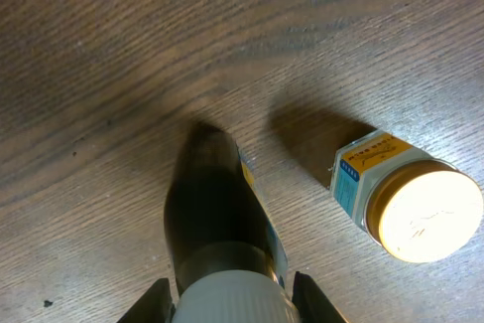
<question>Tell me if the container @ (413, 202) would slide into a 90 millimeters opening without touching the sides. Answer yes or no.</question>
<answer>yes</answer>
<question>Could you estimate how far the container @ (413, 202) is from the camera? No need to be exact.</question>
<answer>113 millimeters</answer>
